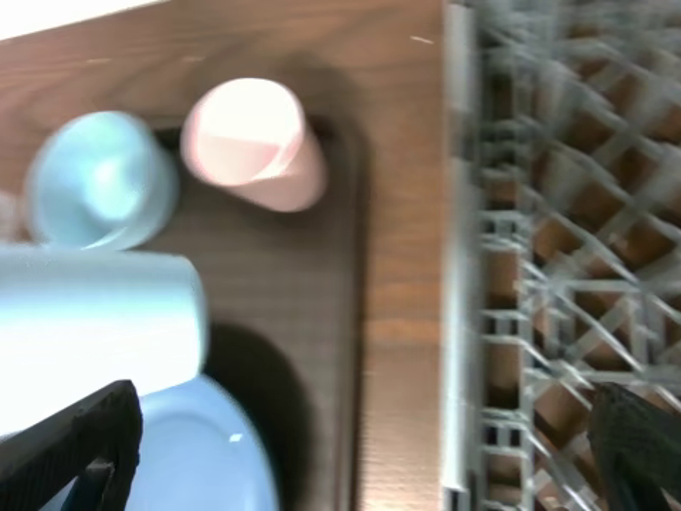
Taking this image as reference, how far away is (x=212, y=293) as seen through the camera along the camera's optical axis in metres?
0.376

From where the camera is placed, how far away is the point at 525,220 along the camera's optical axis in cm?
29.8

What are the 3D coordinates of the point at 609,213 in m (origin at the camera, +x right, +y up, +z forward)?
(0.176, 0.027, 0.288)

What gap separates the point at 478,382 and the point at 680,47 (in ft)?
0.863

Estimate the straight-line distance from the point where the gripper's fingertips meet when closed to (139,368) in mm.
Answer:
118

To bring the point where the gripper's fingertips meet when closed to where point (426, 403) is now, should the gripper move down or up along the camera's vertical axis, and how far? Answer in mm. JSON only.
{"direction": "down", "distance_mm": 66}

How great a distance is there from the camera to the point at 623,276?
0.274m

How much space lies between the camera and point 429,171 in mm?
344

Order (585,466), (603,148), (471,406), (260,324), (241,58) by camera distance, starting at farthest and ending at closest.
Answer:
(241,58), (260,324), (603,148), (585,466), (471,406)

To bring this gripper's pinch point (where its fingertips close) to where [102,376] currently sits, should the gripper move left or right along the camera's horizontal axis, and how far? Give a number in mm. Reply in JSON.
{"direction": "left", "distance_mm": 93}

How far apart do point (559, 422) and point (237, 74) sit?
38.0 cm

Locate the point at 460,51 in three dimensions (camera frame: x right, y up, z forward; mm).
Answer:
(67, 114, 251)

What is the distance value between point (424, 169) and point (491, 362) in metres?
0.148

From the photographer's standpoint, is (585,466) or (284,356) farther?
(284,356)

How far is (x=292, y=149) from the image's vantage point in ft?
0.948

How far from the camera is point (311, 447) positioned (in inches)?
12.72

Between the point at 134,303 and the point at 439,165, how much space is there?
238 millimetres

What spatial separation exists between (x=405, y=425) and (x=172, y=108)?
345 millimetres

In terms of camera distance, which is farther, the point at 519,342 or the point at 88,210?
the point at 88,210

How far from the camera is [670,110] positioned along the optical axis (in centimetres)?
28.7

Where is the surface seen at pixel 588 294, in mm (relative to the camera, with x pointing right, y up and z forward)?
(156, -25, 279)

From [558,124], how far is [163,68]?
0.362 metres

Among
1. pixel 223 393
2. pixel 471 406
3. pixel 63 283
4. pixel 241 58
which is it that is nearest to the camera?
pixel 63 283

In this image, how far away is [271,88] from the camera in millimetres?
298

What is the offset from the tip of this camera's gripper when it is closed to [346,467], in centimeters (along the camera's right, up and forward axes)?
(-0.1, -10.8, 21.5)

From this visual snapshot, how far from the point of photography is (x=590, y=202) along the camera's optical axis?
11.57 inches

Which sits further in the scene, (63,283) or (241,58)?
(241,58)
